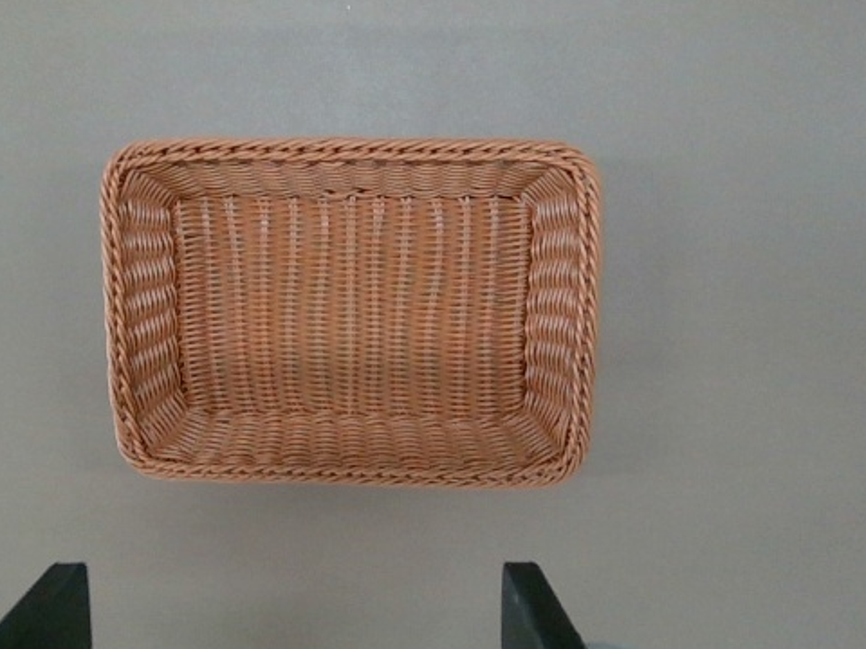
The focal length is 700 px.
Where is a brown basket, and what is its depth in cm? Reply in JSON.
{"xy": [361, 310], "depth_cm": 54.9}
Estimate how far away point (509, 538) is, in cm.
57.6
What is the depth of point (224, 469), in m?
0.52
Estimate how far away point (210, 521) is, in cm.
58.6
